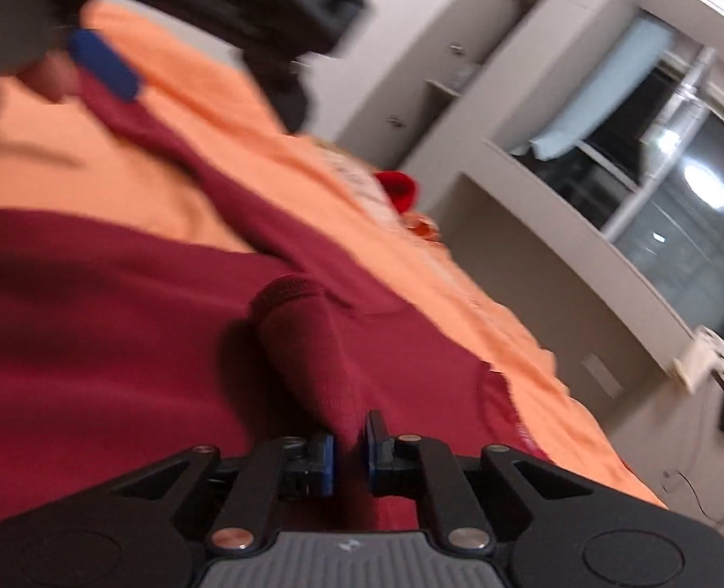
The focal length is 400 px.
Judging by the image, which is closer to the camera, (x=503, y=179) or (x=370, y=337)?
(x=370, y=337)

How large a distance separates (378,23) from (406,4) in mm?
185

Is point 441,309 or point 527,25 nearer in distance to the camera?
point 441,309

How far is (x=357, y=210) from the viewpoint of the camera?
571 mm

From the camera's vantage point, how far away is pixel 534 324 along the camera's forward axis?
2.07 m

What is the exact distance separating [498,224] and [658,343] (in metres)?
1.15

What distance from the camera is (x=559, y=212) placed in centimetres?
158.6

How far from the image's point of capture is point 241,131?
532 millimetres

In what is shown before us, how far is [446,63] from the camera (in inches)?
78.19

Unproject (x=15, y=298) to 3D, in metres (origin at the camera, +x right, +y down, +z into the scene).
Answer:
(-0.136, -0.002, 0.116)

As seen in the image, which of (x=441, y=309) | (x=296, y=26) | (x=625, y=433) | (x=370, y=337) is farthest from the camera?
(x=625, y=433)

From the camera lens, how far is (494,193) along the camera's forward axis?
176.2cm

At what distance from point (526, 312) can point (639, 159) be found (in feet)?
3.50

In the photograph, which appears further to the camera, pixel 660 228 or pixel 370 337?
pixel 660 228

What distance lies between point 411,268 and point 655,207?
7.554 ft

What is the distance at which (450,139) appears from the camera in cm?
188.9

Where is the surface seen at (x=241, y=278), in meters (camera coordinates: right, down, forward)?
(-0.074, -0.010, 0.243)

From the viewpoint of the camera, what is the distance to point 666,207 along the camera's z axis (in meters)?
1.92

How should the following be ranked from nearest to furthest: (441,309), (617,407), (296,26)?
(296,26) < (441,309) < (617,407)

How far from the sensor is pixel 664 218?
192.8cm

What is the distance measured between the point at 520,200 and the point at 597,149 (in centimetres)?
95.9

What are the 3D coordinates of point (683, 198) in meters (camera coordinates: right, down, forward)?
(1.975, -0.641, 1.857)

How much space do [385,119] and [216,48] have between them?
1.03 meters
